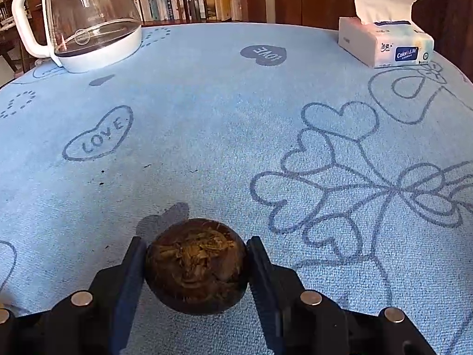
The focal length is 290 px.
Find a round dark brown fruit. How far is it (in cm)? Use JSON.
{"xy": [195, 265], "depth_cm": 10.1}
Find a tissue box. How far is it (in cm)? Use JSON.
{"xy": [385, 42], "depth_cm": 27.5}
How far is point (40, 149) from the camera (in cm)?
25.8
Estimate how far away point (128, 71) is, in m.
0.355
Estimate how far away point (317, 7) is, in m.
1.043
